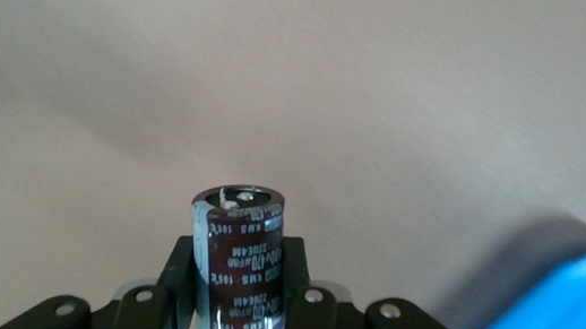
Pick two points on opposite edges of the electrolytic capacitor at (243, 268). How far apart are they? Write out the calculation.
True size ≈ 2.7 cm
Endpoints: (197, 268), (282, 268)
Size in the image = 282 - 197 = 85 px
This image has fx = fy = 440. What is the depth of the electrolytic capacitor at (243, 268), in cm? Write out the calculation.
Depth = focal length × true size / size in the image = 440 × 2.7 / 85 = 14.0 cm
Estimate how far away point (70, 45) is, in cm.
24.7
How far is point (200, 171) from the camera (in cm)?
26.1
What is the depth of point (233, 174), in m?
0.262
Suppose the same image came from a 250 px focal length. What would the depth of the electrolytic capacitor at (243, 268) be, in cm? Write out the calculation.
Depth = focal length × true size / size in the image = 250 × 2.7 / 85 = 7.9 cm
